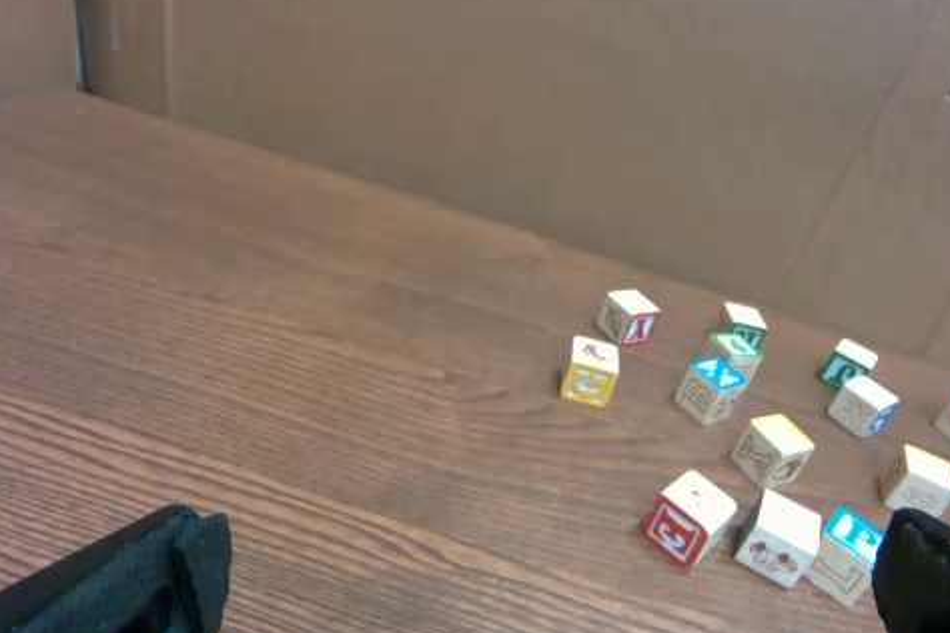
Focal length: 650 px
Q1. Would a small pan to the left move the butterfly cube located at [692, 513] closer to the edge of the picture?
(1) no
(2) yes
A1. 2

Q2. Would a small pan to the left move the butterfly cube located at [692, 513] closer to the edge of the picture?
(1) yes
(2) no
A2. 1

